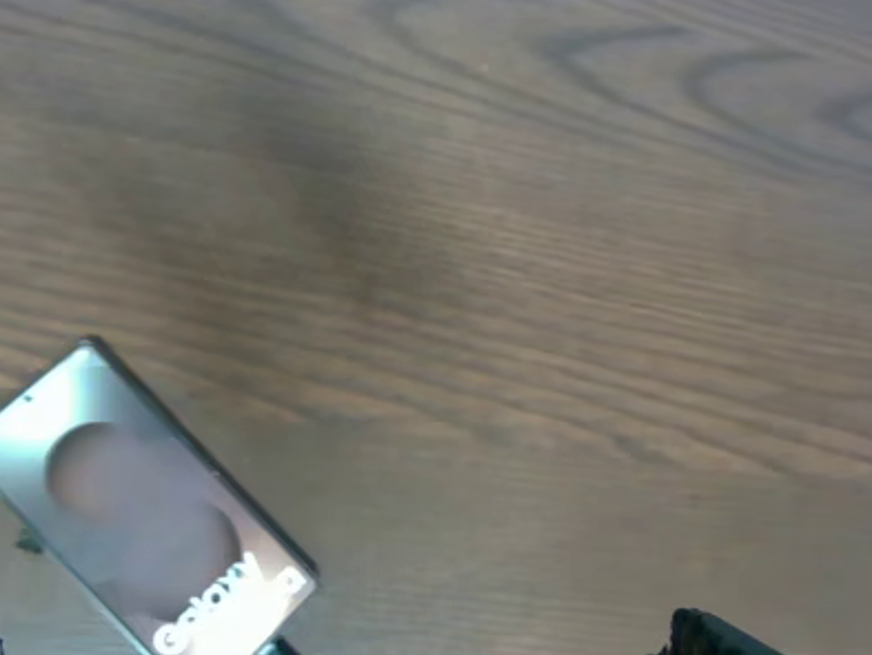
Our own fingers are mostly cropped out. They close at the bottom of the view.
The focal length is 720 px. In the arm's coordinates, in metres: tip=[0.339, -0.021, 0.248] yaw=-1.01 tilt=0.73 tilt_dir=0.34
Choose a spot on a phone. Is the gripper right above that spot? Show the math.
Phone: pixel (196, 573)
Spot straight below the gripper: (241, 600)
Error right in the image ≈ -0.022 m
Error up in the image ≈ 0.012 m
Image right, in the arm's axes = (cos(yaw), sin(yaw)) = (cos(-1.01), sin(-1.01)) = (0.532, -0.847)
Image up, in the arm's axes = (-sin(yaw), cos(yaw)) = (0.847, 0.532)
Move = error right × image right + error up × image up = -0.022 × (0.532, -0.847) + 0.012 × (0.847, 0.532) = (-0.002, 0.025) m
Target = tip + move = (0.339, -0.021) + (-0.002, 0.025) = (0.337, 0.004) m
Distance to move = √((-0.002)² + 0.025²) = 0.025 m
Lined up (within 0.02 m)? 0.025 ≥ 0.02, so no
